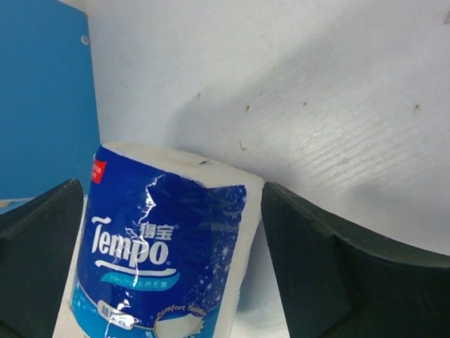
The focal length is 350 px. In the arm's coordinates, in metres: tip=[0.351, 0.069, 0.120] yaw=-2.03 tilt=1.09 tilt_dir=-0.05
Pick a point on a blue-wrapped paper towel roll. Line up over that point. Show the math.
Blue-wrapped paper towel roll: pixel (172, 217)
Spot straight below the gripper: (215, 185)
Offset right in the image ≈ -0.016 m
Offset up in the image ≈ -0.016 m
Image right, in the arm's axes = (cos(yaw), sin(yaw)) = (cos(-2.03), sin(-2.03)) = (-0.443, -0.896)
Image up, in the arm's axes = (-sin(yaw), cos(yaw)) = (0.896, -0.443)
Move = offset right × image right + offset up × image up = -0.016 × (-0.443, -0.896) + (-0.016) × (0.896, -0.443) = (-0.007, 0.021) m
Goal = tip + move = (0.351, 0.069) + (-0.007, 0.021) = (0.344, 0.090) m
Length of the move = √((-0.007)² + 0.021²) = 0.022 m
Lined up before moving (within 0.02 m)? 0.022 ≥ 0.02, so no
